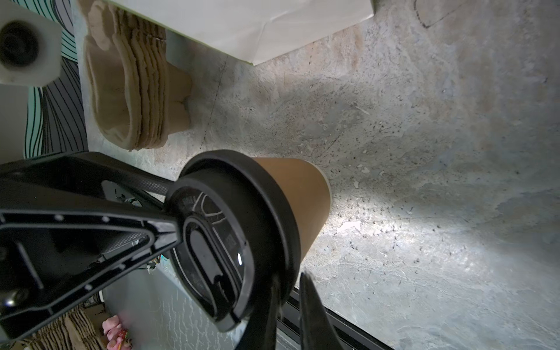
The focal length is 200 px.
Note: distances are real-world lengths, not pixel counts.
I'd like to know the distance between the spot at (299, 125) and the spot at (423, 80). Round it. Answer in a sentence. -> The estimated distance from the spot at (423, 80) to the spot at (299, 125) is 9 centimetres.
Any idea how far the spot at (143, 57) is from the spot at (89, 326)? Round it. Answer in a sentence. -> The distance of the spot at (143, 57) from the spot at (89, 326) is about 76 centimetres.
Work out how far the spot at (136, 218) is from the camera's viewpoint. Round it. Answer in a sentence. -> The image puts the spot at (136, 218) at a depth of 10 centimetres.
